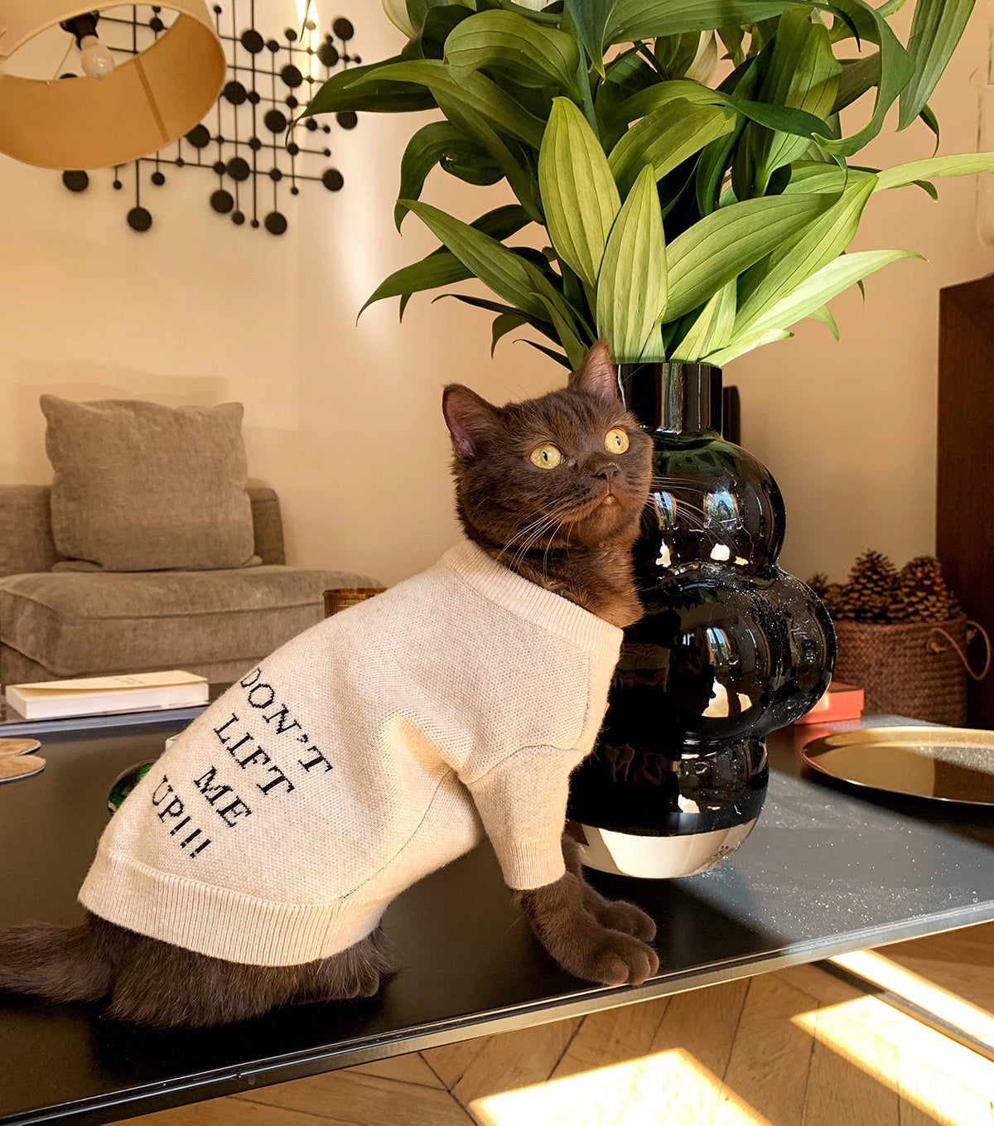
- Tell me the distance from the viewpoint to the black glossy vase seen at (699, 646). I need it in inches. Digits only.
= 40.5
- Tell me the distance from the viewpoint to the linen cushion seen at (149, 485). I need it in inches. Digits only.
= 111.0
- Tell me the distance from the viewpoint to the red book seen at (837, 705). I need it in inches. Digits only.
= 60.8
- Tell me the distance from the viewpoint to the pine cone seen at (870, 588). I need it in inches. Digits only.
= 92.4
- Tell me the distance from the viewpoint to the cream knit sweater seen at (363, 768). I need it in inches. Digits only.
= 35.3
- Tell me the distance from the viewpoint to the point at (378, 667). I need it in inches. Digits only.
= 35.7
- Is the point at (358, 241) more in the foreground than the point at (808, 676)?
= No
